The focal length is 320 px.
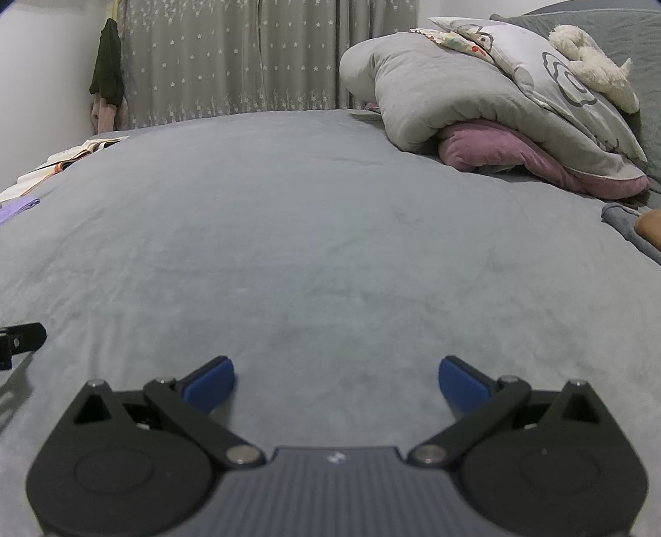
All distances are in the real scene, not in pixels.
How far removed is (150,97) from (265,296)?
2655 mm

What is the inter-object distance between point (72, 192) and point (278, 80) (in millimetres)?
2034

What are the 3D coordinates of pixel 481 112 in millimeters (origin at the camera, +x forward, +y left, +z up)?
(430, -244, 260)

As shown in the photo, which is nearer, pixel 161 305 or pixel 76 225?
pixel 161 305

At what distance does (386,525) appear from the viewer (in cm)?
3.6

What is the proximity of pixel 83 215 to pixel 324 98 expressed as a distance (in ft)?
7.207

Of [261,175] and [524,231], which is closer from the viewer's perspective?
[524,231]

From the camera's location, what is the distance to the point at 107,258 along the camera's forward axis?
233mm

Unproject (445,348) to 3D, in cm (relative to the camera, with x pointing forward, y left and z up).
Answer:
(15.4, -6.0, -4.2)

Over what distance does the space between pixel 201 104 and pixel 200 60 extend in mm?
367

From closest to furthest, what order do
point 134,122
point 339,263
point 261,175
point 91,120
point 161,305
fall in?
point 161,305 → point 339,263 → point 261,175 → point 91,120 → point 134,122

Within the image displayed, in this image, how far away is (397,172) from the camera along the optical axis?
432 millimetres

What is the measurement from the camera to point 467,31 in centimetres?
56.1

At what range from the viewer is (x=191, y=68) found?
1.892 m

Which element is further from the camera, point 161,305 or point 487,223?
point 487,223

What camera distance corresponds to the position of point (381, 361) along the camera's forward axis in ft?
0.490

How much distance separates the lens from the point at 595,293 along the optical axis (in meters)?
0.189

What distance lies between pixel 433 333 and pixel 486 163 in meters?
0.394

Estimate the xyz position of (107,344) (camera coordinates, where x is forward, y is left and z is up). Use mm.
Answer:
(152, 135, -43)

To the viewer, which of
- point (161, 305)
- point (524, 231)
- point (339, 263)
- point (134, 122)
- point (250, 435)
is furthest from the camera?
point (134, 122)

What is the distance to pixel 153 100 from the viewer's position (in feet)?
6.485

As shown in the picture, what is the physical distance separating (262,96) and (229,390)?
239.9 centimetres

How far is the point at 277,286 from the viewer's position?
20.2cm
